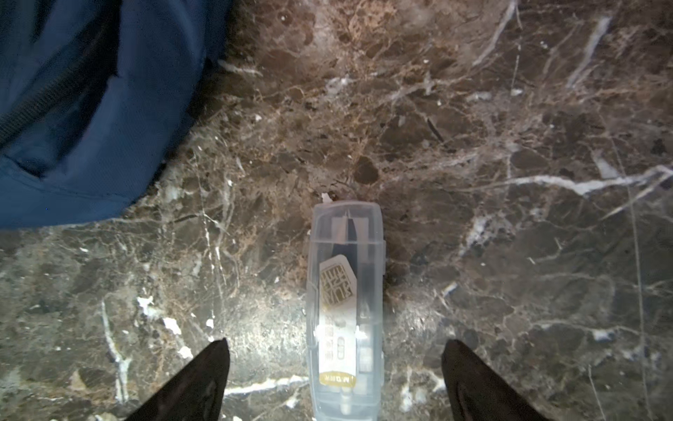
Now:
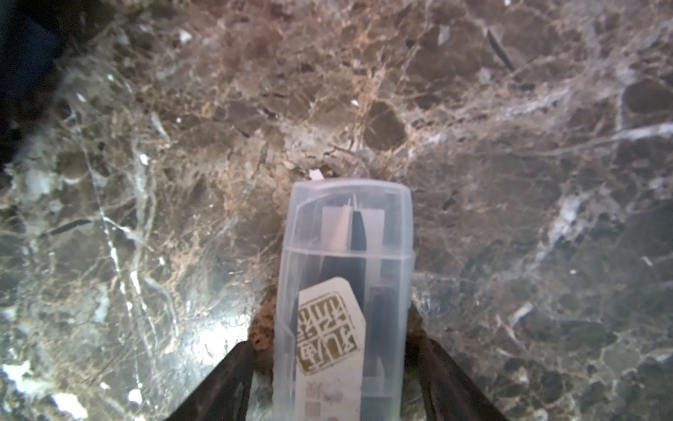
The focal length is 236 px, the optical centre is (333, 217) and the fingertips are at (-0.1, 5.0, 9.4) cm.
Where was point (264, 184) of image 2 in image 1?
[295, 200]
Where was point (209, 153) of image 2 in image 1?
[266, 181]
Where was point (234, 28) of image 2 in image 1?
[285, 114]
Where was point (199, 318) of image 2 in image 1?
[252, 277]
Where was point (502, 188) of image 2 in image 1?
[436, 210]
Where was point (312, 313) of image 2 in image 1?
[327, 275]
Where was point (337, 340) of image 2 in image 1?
[341, 290]
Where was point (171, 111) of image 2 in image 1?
[247, 157]
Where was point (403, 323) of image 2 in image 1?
[380, 283]
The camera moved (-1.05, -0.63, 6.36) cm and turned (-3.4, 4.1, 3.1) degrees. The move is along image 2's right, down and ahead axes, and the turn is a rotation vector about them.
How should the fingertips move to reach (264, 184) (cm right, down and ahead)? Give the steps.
Match in image 1: (295, 200)
Lens distortion: small
Corrected for the turn = (295, 200) rotated by (3.4, -4.1, -3.1) degrees = (276, 188)
Disparity in x = 276 - 264 = 12 px
Pixels from centre = 276 - 333 = -57 px
Depth = (focal length * move right - pixels from centre * move ahead) / disparity = (236 * (-1.05) - (-57) * 6.36) / 12 = (-247.8 - (-362.52)) / 12 = 114.72 / 12 = 9.6 cm
Right of the camera = (x - centre x) * depth / focal length = (264 - 333) * 9.6 / 236 = -2.8 cm
Down from the camera = (y - centre y) * depth / focal length = (184 - 217) * 9.6 / 236 = -1.3 cm
Offset = (right, down, depth) - fingertips = (-2.8, -1.3, 9.6) - (-0.1, 5.0, 9.4) = (-2.7, -6.3, 0.2) cm
Between the fingers? no
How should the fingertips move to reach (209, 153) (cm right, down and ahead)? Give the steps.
Match in image 1: (266, 181)
Lens distortion: small
Corrected for the turn = (266, 181) rotated by (3.4, -4.1, -3.1) degrees = (244, 170)
Disparity in x = 244 - 209 = 35 px
Pixels from centre = 244 - 333 = -89 px
Depth = (focal length * move right - pixels from centre * move ahead) / disparity = (236 * (-1.05) - (-89) * 6.36) / 35 = (-247.8 - (-566.04)) / 35 = 318.24 / 35 = 9.1 cm
Right of the camera ≈ -4.8 cm
Down from the camera ≈ -2.3 cm
Offset = (right, down, depth) - fingertips = (-4.8, -2.3, 9.1) - (-0.1, 5.0, 9.4) = (-4.7, -7.3, -0.3) cm
Between the fingers? no
